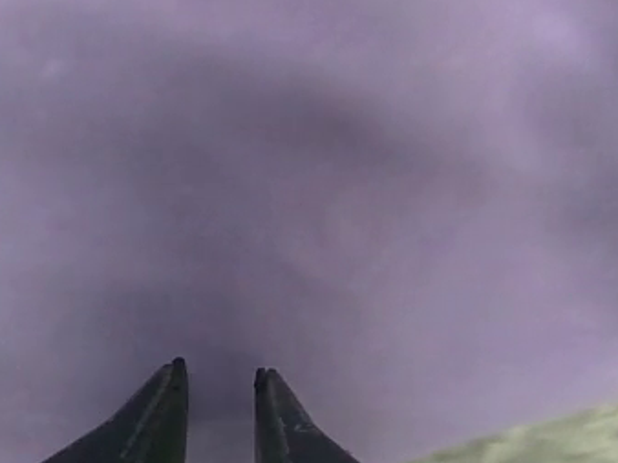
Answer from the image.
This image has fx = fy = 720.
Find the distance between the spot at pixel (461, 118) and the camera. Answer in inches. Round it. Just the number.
7
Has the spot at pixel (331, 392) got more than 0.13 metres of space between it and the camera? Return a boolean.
true
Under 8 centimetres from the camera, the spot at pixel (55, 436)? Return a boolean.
false
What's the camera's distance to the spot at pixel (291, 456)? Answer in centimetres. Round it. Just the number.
9
